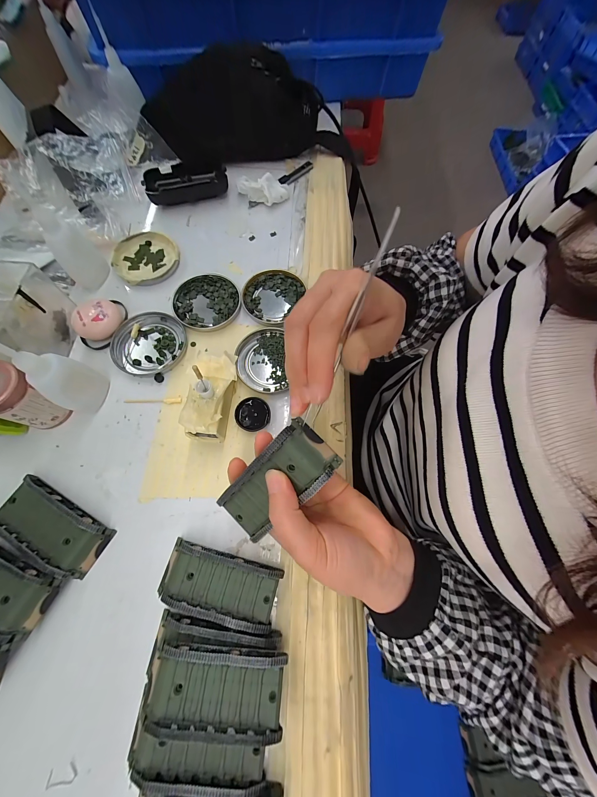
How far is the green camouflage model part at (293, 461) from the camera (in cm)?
18.7
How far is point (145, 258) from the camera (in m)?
0.334
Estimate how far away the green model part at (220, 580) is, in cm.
22.2
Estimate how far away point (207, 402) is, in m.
0.242
